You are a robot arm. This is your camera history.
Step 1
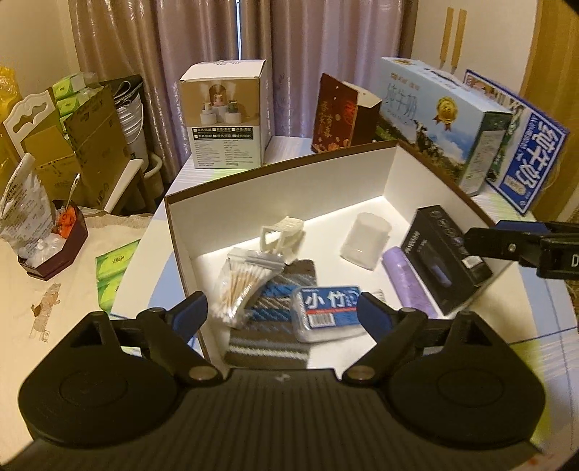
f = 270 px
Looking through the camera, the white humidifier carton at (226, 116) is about 42 cm away.
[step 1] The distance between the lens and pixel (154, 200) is 140 cm.
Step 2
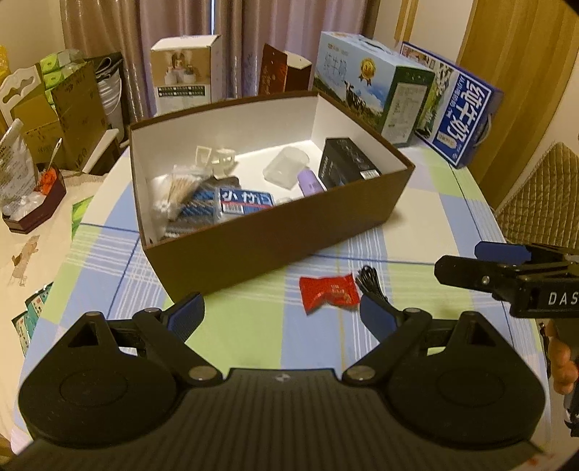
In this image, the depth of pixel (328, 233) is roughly 34 cm.
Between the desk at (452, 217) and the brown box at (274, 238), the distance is 37 cm.
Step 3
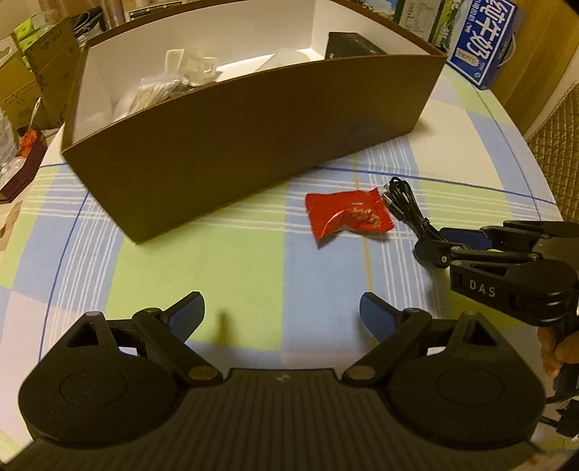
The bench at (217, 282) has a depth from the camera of 20 cm.
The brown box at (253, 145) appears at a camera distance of 19 cm.
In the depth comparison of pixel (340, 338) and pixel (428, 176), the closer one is pixel (340, 338).
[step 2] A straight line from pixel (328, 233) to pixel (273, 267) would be 8 cm long.
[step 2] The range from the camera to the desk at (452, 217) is 44 cm.
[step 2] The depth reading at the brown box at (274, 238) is 29 cm.
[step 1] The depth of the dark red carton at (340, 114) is 42 cm.
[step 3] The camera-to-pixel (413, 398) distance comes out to 5 cm.
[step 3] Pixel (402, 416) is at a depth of 4 cm.
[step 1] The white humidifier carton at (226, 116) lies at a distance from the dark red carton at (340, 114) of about 19 cm.
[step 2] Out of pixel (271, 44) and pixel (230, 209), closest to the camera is pixel (230, 209).
